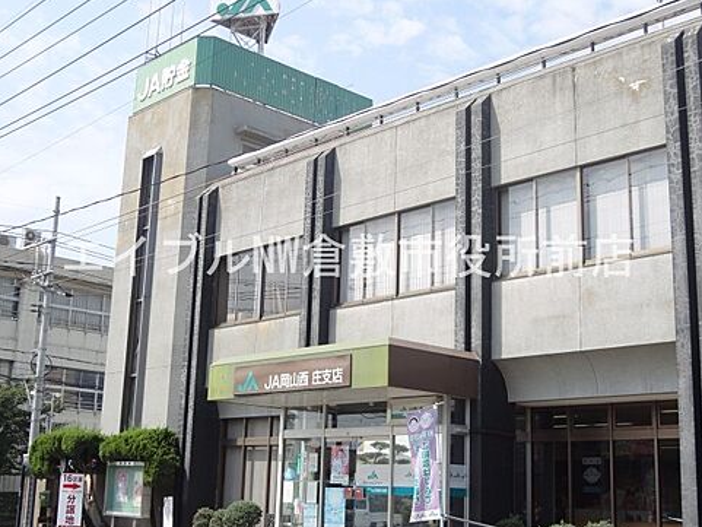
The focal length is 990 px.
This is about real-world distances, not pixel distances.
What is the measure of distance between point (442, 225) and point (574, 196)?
326cm

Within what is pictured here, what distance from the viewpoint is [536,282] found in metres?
19.4

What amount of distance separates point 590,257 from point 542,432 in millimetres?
3985

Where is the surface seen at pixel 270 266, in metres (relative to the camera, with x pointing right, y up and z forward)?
(-2.09, -0.08, 25.73)

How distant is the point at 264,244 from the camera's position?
85.0 ft

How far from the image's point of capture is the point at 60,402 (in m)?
47.0

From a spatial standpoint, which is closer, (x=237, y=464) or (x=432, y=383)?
(x=432, y=383)

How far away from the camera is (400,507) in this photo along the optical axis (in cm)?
1976

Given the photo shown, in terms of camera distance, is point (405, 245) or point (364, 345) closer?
point (364, 345)

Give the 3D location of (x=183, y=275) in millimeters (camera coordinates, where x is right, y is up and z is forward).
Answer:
(-4824, -335, 28412)

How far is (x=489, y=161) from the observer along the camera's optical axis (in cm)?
2061

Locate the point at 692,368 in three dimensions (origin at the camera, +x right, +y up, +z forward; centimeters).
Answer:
(564, -173, 1629)

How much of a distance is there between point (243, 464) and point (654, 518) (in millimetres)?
11273

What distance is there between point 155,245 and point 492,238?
42.2 feet

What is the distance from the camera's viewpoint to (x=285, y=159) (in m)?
26.2

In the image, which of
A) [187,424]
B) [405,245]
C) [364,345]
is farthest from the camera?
[187,424]

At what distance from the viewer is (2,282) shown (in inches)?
1899

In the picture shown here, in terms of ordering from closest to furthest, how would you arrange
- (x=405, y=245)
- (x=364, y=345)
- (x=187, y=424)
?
1. (x=364, y=345)
2. (x=405, y=245)
3. (x=187, y=424)

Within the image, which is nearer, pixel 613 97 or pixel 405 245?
pixel 613 97

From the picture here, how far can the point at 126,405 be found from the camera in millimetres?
29357

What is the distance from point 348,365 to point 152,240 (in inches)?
502

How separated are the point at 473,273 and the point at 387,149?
4.28 meters

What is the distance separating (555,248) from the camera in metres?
19.5
